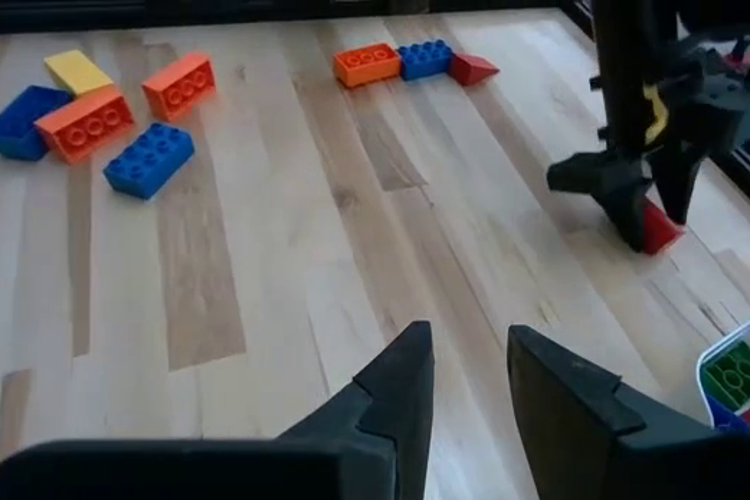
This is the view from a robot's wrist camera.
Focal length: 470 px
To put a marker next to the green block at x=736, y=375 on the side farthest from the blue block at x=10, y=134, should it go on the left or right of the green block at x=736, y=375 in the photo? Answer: Right
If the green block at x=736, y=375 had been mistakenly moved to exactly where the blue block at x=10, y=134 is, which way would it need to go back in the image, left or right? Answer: Right
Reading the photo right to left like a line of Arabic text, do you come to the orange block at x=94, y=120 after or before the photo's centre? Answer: After
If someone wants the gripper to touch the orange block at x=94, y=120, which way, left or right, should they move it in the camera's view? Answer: Left
